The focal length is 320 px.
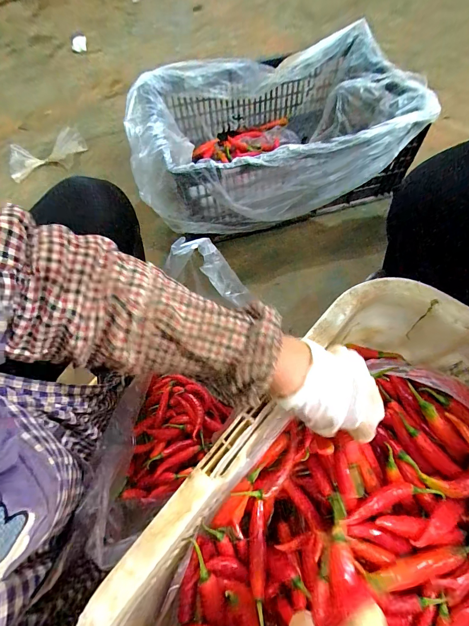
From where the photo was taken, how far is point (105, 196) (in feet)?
1.319

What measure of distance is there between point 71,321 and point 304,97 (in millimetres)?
1150

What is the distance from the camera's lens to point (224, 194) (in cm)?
75.1

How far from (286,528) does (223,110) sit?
1.135 m

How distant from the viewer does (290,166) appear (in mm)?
729

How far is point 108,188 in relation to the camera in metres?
0.387

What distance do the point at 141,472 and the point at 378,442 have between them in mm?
381

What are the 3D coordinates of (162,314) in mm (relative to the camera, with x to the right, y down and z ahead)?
(-53, 1, 233)

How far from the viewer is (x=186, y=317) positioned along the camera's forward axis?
24.3 cm

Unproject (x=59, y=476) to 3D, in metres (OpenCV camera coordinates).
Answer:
(-0.161, 0.150, 0.294)

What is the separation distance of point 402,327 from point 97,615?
0.403m

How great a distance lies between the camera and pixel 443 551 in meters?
0.324

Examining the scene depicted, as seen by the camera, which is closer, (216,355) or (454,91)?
(216,355)

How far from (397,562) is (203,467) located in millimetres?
228

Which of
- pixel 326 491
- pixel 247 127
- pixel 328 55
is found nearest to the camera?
pixel 326 491

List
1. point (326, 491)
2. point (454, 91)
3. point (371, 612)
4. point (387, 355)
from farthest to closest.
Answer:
1. point (454, 91)
2. point (387, 355)
3. point (326, 491)
4. point (371, 612)

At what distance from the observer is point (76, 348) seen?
217 mm

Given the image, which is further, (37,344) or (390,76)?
(390,76)

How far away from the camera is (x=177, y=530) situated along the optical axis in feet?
0.843

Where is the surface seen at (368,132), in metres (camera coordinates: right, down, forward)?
(0.294, -0.396, 0.704)

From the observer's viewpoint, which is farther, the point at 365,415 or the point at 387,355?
the point at 387,355

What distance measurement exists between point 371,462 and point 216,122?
1.102m

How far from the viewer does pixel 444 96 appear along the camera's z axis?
1.447 meters
